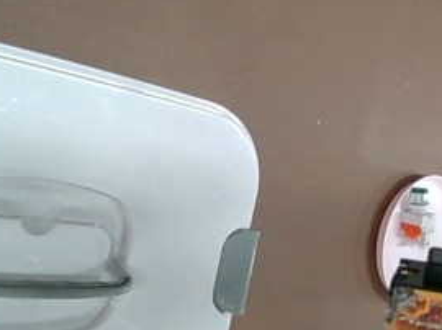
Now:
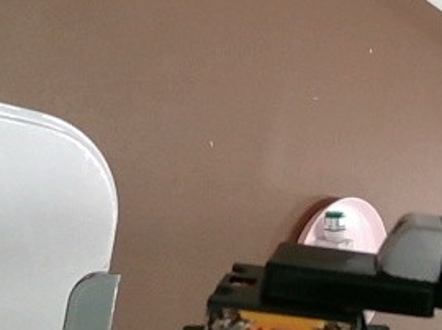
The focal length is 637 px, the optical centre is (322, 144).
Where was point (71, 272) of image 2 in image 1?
[225, 227]
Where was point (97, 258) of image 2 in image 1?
[243, 218]
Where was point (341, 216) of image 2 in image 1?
[425, 192]
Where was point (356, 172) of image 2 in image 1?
[440, 152]
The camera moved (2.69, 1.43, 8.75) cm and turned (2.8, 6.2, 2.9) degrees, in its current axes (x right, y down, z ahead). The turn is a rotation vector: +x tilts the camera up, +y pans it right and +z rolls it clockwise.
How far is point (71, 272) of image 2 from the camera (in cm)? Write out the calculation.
Match in image 1: (225, 227)
Lens distortion: small
With the camera's turn undone = (225, 227) rotated by (-2.8, -6.2, -2.9) degrees = (157, 268)
Shift in x = 157 - 71 = 86 px
Pixels from centre = 157 - 322 = -165 px
Depth = (focal length * move right - pixels from centre * move ahead) / shift = (637 * 2.69 - (-165) * 8.75) / 86 = (1713.53 - (-1443.75)) / 86 = 3157.28 / 86 = 36.7 cm
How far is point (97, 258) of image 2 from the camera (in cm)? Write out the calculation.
Match in image 1: (243, 218)
Lens distortion: small
With the camera's turn undone = (243, 218) rotated by (-2.8, -6.2, -2.9) degrees = (176, 257)
Shift in x = 176 - 97 = 79 px
Pixels from centre = 176 - 322 = -146 px
Depth = (focal length * move right - pixels from centre * move ahead) / shift = (637 * 2.69 - (-146) * 8.75) / 79 = (1713.53 - (-1277.5)) / 79 = 2991.03 / 79 = 37.9 cm
